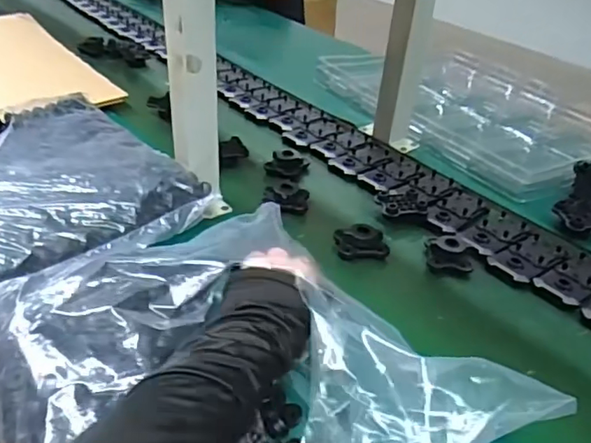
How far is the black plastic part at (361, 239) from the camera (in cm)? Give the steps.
Opposite edges: (335, 246), (388, 245)
True span ≈ 6.3 cm
Span in pixels = √((388 − 335)² + (246 − 245)²) = 53 px
Focal length ≈ 560 px
Depth = focal length × true span / span in pixels = 560 × 6.3 / 53 = 66.6 cm
